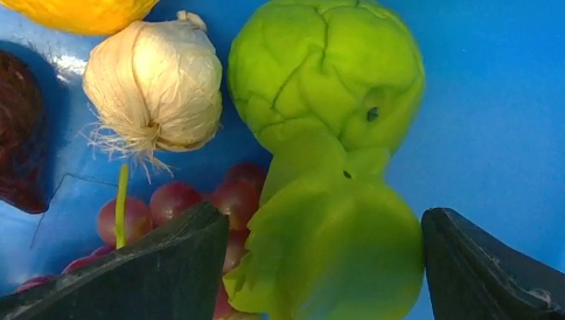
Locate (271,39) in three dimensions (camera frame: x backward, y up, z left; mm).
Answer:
(-162, 39, 3)

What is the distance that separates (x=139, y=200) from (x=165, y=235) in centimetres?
7.7

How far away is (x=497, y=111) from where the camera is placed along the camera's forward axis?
0.15m

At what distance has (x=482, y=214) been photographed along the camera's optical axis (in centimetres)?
14.4

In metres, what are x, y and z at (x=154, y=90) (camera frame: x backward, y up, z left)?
(-0.157, 0.021, 0.038)

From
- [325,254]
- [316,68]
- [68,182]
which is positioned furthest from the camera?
[68,182]

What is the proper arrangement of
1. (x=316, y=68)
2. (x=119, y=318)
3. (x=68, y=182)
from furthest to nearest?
(x=68, y=182) > (x=316, y=68) > (x=119, y=318)

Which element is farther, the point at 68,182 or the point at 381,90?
the point at 68,182

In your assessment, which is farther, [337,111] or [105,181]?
[105,181]

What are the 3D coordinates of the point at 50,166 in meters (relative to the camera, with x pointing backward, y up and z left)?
(-0.191, -0.002, 0.083)

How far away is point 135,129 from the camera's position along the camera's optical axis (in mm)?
162

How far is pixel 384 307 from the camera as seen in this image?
14.2cm

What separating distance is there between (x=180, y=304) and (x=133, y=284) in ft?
0.08

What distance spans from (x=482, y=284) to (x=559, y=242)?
46mm

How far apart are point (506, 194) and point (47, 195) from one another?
0.16 m

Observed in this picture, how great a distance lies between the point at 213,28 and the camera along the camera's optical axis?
0.20 meters

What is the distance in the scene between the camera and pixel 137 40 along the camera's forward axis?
15.4cm

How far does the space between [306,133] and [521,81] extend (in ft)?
0.21

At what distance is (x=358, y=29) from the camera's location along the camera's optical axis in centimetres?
15.3

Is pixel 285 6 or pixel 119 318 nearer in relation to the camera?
pixel 119 318

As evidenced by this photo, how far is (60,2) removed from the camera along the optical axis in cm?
14.4

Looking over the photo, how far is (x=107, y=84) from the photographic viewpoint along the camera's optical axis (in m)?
0.16

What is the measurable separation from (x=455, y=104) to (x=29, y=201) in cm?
14.7
